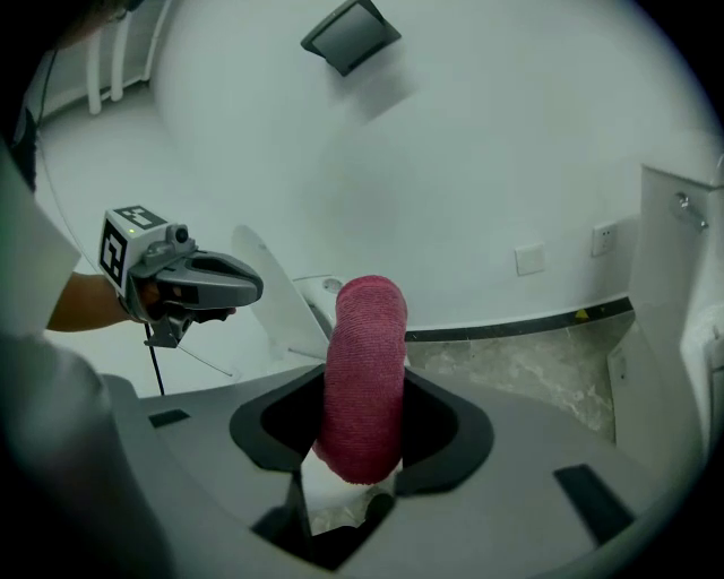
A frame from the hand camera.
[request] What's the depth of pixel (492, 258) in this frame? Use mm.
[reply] 424 millimetres
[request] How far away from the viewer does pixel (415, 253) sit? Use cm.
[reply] 52.6 centimetres
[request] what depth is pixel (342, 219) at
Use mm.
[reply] 549 millimetres
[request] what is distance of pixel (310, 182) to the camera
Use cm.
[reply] 49.7 centimetres
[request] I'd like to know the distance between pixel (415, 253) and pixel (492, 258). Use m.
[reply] 0.233 metres
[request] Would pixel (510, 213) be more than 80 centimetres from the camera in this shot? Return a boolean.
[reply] false
